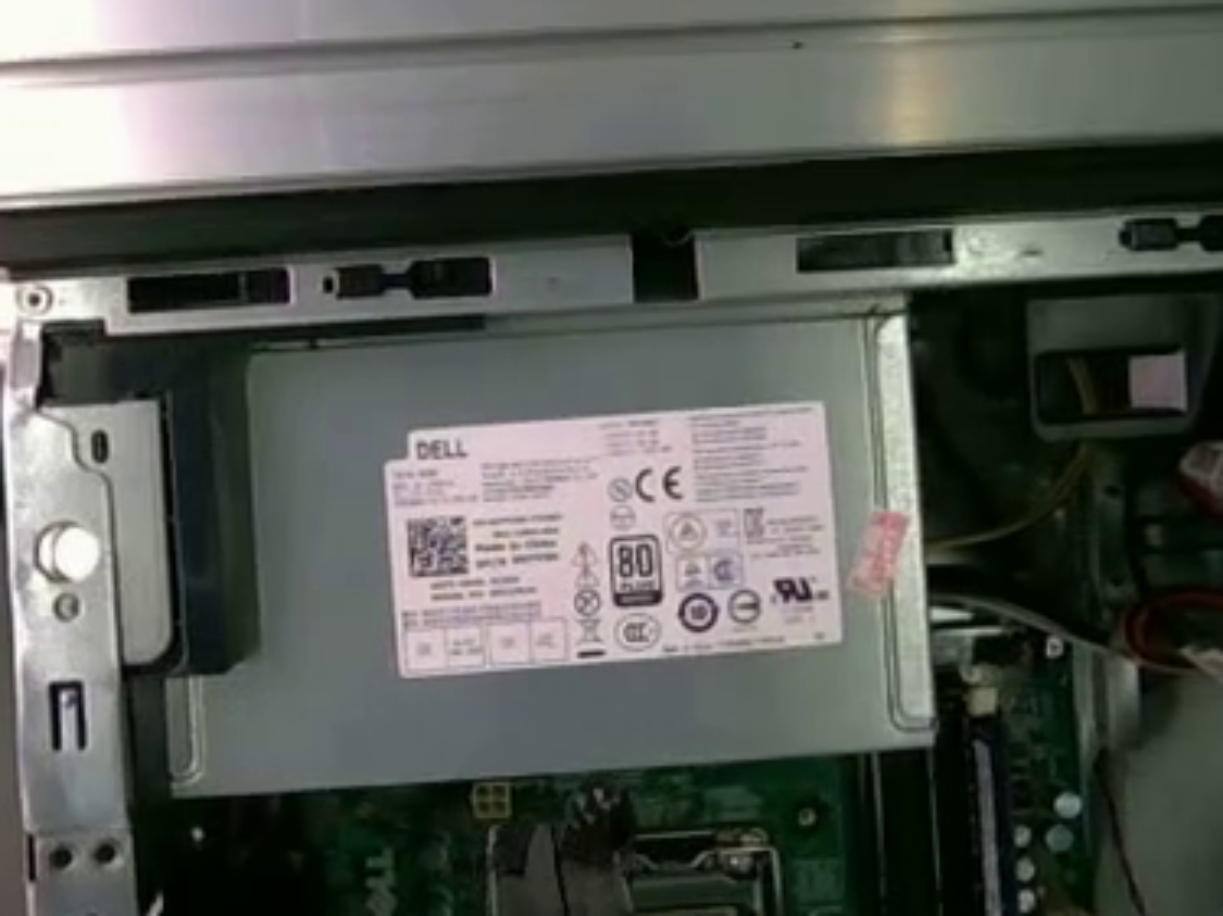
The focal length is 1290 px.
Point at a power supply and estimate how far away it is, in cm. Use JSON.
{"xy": [556, 552], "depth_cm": 22.2}
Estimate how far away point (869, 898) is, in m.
0.360
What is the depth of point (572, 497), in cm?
22.2
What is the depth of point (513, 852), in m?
0.159
